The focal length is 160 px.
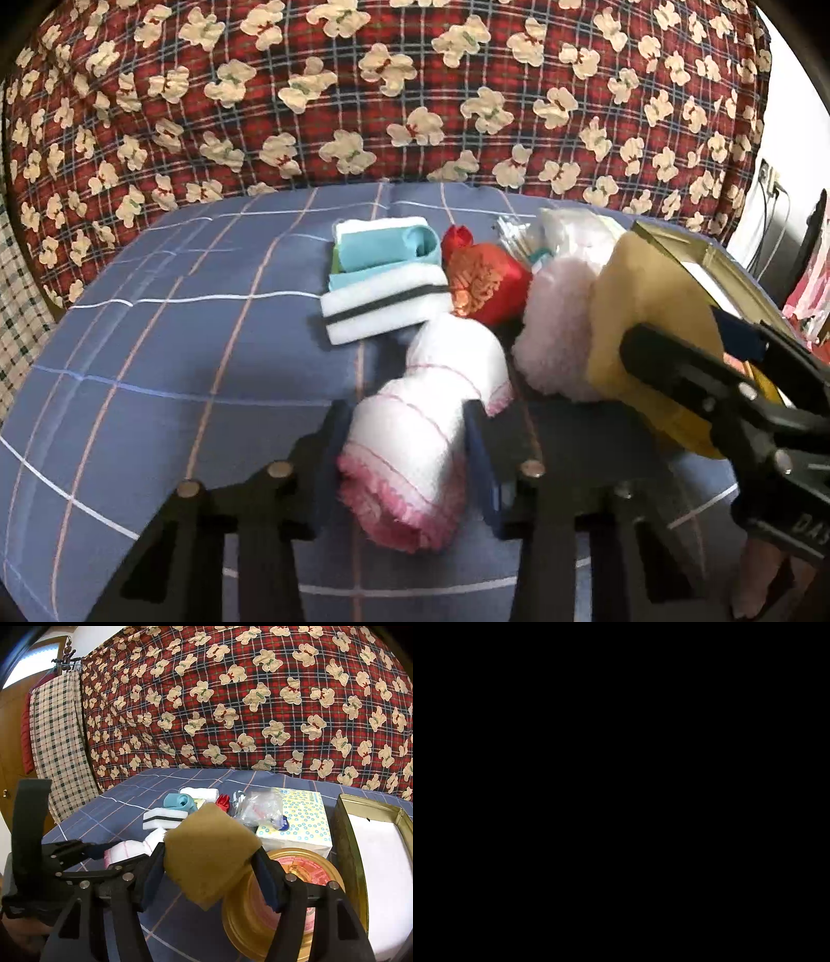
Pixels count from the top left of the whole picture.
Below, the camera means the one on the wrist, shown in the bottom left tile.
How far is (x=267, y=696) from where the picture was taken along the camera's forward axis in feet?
1.043

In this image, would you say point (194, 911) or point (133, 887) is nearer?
point (133, 887)

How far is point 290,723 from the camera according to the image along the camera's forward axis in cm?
33.8

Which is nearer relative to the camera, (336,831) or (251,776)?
(336,831)

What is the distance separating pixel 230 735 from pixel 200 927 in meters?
0.446

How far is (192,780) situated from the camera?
18.25 inches

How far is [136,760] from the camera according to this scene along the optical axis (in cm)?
68.8

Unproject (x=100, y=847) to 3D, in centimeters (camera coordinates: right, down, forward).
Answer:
(-13.5, 5.4, 15.9)

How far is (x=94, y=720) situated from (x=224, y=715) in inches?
30.32

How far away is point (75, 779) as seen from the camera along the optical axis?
2.334ft

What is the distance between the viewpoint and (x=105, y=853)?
16.1cm

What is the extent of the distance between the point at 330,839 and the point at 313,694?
1.201ft

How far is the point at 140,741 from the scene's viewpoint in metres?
0.611

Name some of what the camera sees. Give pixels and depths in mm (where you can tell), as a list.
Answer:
- round gold tin [243, 915]: 94 mm
- rectangular gold box [346, 833]
- tan sponge [209, 854]: 101 mm
- clear bag [258, 809]
- tissue pack [302, 822]: 166 mm

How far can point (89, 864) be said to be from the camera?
20.1 centimetres

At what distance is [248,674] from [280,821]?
0.378 m

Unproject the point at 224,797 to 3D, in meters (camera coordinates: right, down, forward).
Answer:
(0.029, -0.011, 0.286)

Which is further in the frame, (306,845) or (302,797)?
(302,797)
